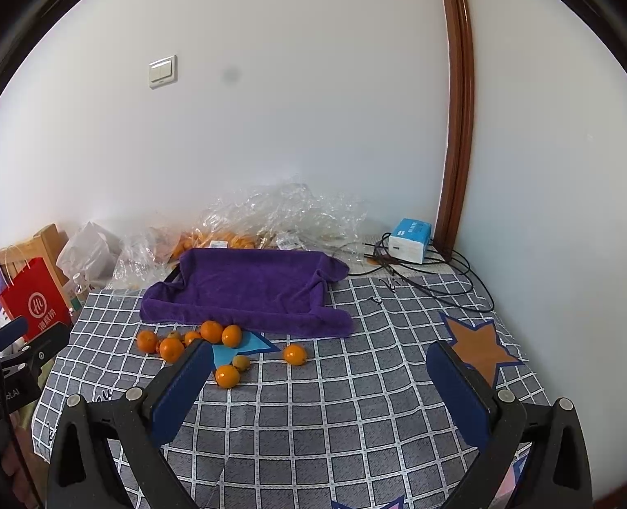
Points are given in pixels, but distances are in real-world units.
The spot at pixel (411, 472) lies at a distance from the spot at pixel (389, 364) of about seventeen centimetres.
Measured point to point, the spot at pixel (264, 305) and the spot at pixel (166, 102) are sixty-one centimetres apart.
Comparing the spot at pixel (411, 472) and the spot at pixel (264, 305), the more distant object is the spot at pixel (264, 305).
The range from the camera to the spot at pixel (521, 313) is thirty-eight centimetres.
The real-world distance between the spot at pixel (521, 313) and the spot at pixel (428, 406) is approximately thirty-two centimetres.
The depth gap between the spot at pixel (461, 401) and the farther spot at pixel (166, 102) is forty-four centimetres.
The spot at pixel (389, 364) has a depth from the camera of thirty-three centimetres.
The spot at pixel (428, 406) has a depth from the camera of twenty-six centimetres.
